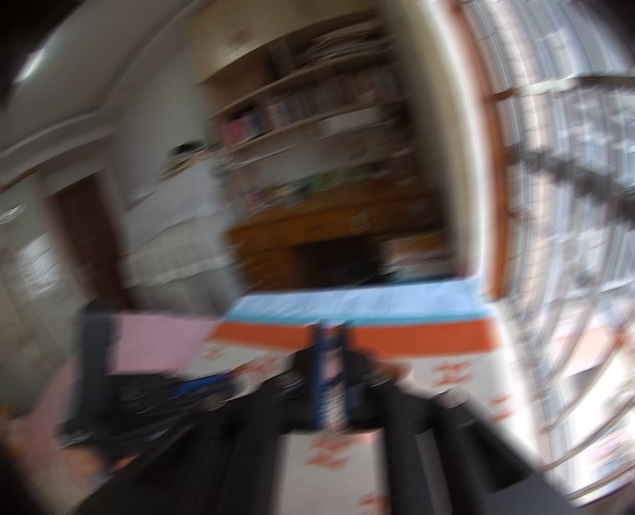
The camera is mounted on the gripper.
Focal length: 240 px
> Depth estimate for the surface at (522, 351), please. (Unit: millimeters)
613 mm
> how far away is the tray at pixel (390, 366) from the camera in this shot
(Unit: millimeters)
347 mm
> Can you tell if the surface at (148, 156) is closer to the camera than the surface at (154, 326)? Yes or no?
No
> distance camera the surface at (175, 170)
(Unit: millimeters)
1518 mm
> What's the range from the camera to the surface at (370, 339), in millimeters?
452 mm
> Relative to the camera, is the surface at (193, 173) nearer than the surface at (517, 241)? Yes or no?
No
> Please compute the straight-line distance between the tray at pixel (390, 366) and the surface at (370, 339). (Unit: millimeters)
107 mm
